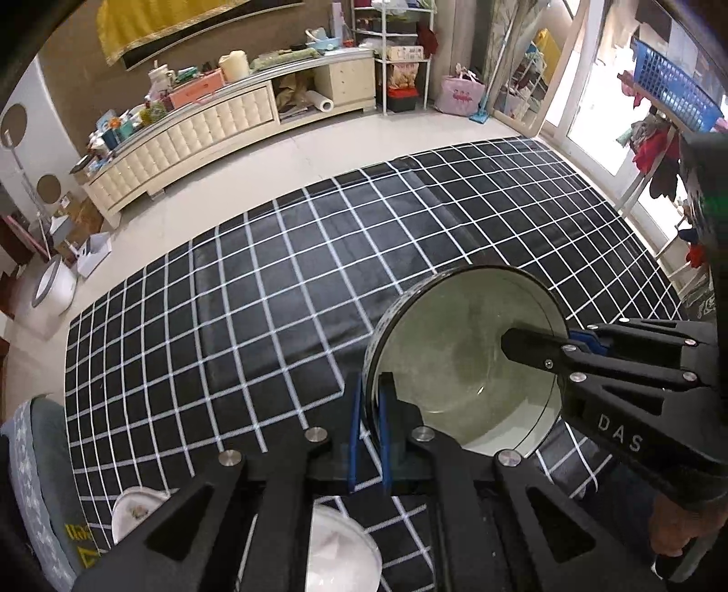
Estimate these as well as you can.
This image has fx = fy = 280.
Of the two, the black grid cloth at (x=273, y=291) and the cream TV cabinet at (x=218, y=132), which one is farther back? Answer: The cream TV cabinet
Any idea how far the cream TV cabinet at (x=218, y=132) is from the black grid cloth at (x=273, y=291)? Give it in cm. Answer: Approximately 131.4 cm
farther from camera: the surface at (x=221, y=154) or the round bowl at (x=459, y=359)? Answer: The surface at (x=221, y=154)
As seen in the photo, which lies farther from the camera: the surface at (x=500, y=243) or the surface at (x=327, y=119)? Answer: The surface at (x=327, y=119)
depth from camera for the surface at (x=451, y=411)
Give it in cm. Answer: Approximately 14.3 cm
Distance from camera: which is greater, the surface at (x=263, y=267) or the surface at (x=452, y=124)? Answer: The surface at (x=452, y=124)
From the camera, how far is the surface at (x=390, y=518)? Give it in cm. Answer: Approximately 20.7 cm
